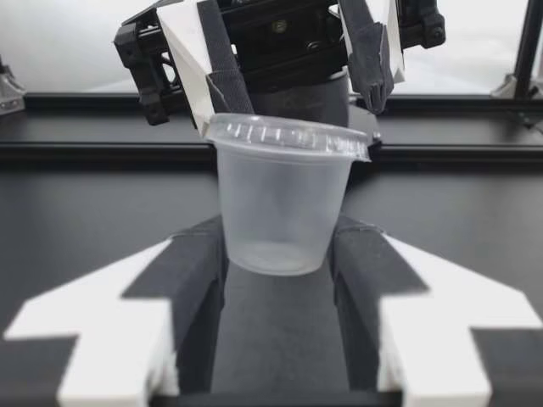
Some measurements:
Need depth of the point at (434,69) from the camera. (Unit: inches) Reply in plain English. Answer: From where the picture was taken, the point at (434,69) is about 33.9 inches away.
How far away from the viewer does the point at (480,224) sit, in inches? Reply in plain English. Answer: The point at (480,224) is at a depth of 19.5 inches.
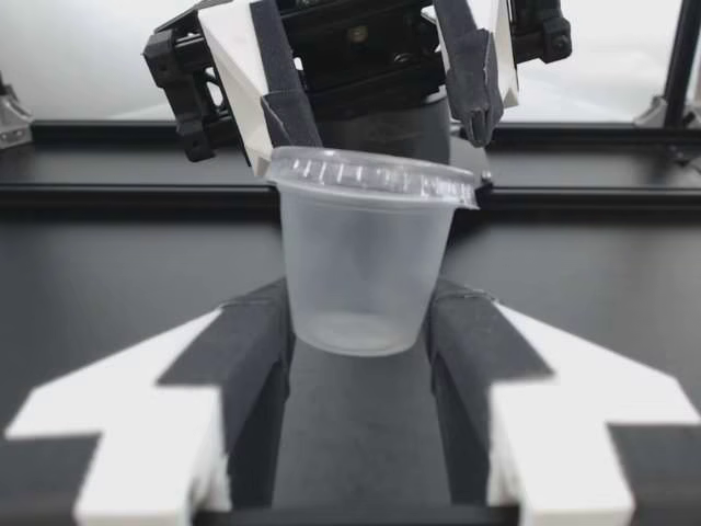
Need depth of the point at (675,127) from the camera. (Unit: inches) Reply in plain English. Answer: From where the picture was taken, the point at (675,127) is about 29.1 inches away.
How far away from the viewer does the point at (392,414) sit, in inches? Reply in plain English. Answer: The point at (392,414) is at a depth of 15.4 inches.
